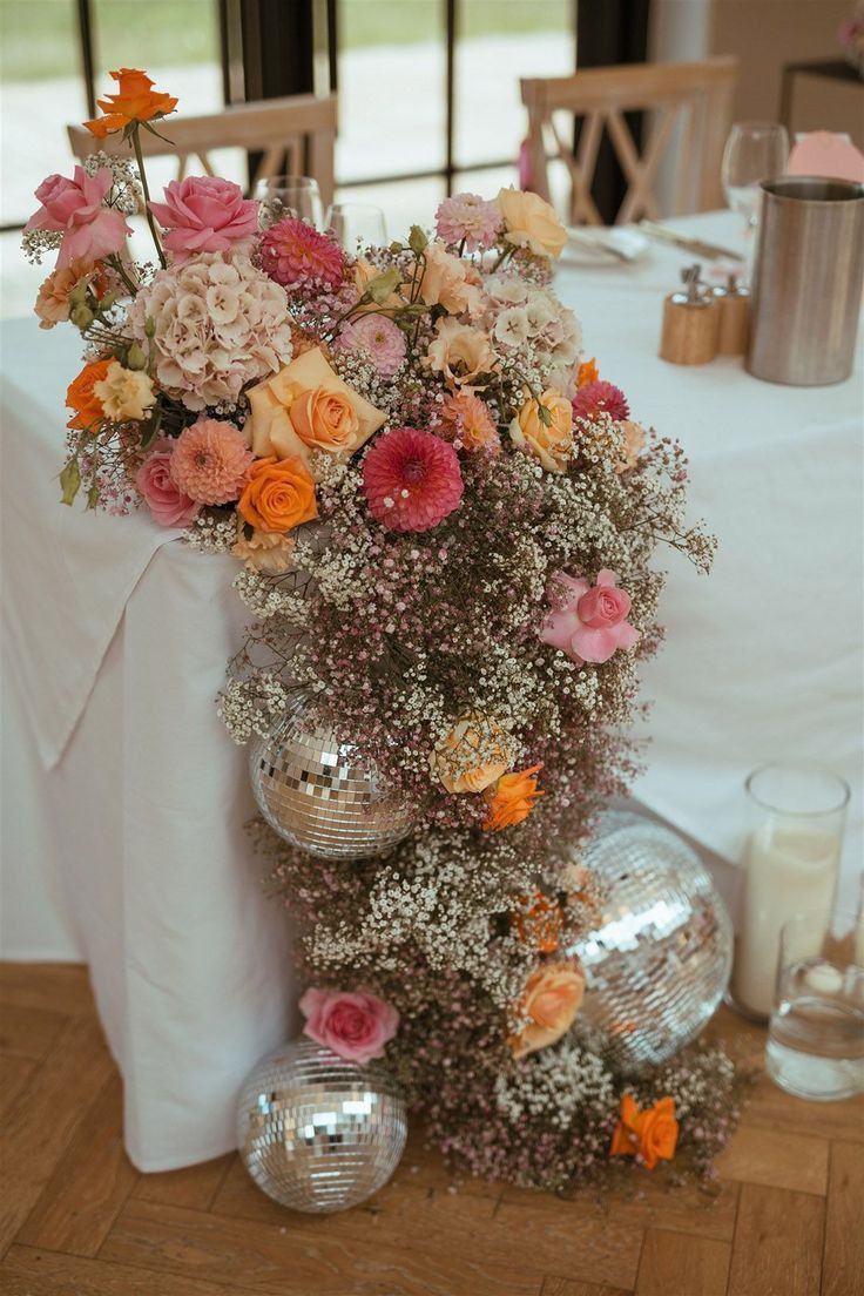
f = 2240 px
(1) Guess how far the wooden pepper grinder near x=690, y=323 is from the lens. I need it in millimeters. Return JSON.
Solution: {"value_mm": 2316}
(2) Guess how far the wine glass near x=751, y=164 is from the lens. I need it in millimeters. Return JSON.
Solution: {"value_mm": 2520}
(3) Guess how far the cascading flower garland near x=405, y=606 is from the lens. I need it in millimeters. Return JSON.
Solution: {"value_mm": 1878}
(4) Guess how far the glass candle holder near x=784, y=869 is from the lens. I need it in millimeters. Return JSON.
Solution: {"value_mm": 2341}
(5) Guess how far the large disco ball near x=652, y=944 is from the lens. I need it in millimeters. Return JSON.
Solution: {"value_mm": 2206}
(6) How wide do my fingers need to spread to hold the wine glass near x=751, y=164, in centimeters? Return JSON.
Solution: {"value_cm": 6.8}
